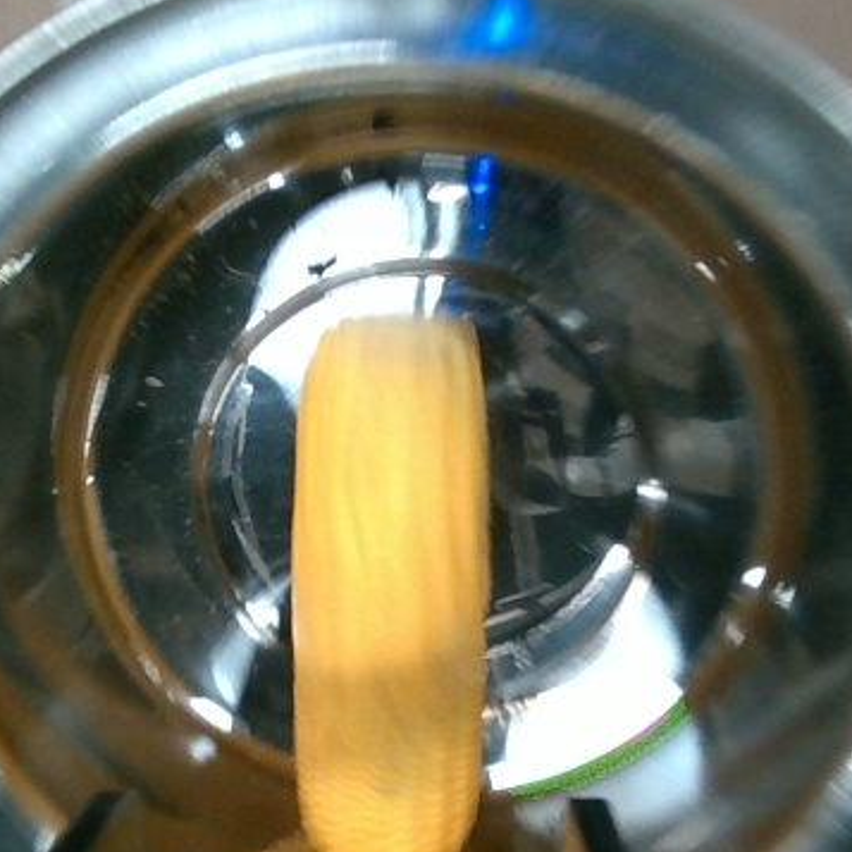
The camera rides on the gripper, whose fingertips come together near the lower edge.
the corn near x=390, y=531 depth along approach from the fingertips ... 4.5 centimeters.
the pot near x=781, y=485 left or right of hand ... Right.
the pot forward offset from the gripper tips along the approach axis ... 9.8 centimeters.
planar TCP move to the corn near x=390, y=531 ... 0.5 centimeters to the right, then 4.8 centimeters up.
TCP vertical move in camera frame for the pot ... Up.
